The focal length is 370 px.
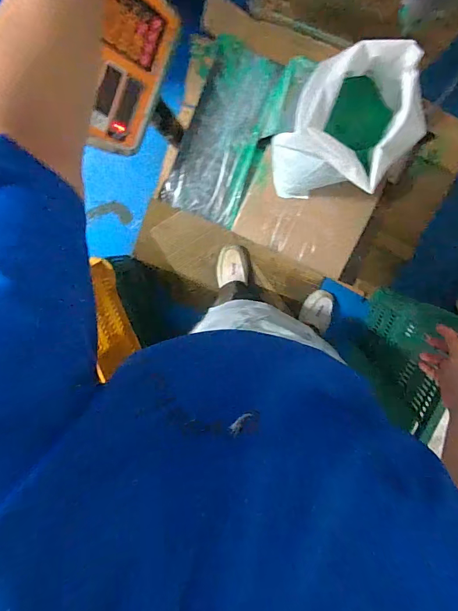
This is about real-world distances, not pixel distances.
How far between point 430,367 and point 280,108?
0.460 meters

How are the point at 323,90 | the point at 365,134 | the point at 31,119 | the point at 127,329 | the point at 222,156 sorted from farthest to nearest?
the point at 127,329, the point at 222,156, the point at 365,134, the point at 323,90, the point at 31,119

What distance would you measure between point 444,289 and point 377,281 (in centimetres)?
20.9

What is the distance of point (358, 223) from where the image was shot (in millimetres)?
677

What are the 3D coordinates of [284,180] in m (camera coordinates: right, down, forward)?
(0.099, -0.221, 0.642)

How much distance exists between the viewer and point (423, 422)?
2.191ft

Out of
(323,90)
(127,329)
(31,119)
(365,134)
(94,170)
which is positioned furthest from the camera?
(94,170)

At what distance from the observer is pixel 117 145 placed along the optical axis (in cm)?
58.5

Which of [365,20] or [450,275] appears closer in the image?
[365,20]

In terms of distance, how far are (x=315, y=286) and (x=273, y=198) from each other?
0.566 meters

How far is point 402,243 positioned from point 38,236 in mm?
1234

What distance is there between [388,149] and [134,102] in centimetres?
38.3

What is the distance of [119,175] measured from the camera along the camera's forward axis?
1173mm

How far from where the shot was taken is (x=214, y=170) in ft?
2.237

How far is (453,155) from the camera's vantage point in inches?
42.26

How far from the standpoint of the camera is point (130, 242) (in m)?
1.241

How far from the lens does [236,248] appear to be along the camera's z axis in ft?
3.834

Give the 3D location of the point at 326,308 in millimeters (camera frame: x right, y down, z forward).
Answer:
(317, 6, 1190)

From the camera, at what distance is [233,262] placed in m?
1.178

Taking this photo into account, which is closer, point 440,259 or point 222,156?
point 222,156

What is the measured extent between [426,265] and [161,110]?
3.084 ft

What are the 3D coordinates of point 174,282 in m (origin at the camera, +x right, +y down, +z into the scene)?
(-0.174, -0.079, 1.227)

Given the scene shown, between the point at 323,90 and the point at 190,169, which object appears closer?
the point at 323,90
